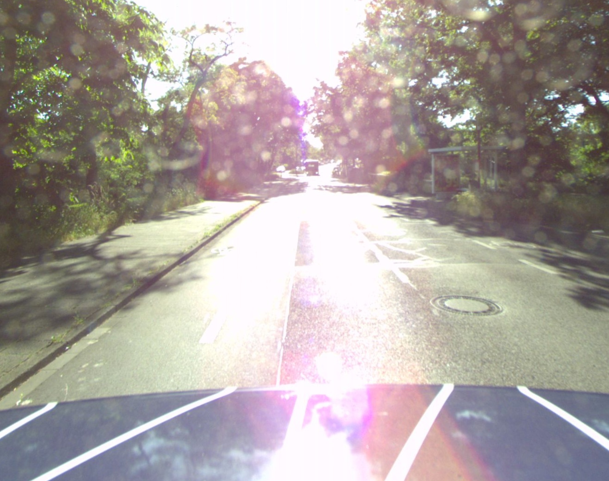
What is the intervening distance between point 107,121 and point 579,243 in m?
11.7

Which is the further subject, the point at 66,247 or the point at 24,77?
the point at 24,77

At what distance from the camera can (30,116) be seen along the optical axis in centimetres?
1146

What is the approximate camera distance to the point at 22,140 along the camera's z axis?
11.1 m

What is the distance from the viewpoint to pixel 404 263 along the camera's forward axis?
7.53 m

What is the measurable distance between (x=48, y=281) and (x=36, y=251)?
77.8 inches

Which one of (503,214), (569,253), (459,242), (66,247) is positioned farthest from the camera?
(503,214)

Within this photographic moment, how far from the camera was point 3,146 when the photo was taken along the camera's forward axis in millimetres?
9052

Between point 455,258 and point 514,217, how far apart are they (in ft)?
17.3

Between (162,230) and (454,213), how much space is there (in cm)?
916

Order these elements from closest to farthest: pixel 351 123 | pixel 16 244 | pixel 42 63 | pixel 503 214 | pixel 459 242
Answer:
pixel 42 63
pixel 16 244
pixel 459 242
pixel 503 214
pixel 351 123

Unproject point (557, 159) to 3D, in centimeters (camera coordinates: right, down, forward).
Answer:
(1793, -577, 2938)

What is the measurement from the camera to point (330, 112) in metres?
48.2

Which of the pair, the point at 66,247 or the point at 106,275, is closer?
the point at 106,275

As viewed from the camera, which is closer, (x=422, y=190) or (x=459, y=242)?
(x=459, y=242)

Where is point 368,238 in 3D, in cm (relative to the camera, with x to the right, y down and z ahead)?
(151, -7, 1009)

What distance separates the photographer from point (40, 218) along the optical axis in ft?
33.9

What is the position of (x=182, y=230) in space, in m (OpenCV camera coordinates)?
(-3.25, -0.29, 11.38)

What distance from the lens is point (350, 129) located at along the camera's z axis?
4782 cm

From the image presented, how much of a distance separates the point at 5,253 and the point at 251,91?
3777cm

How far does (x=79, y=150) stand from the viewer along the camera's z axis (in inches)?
434

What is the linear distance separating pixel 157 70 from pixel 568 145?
102ft

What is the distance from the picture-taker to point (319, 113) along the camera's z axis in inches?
1814
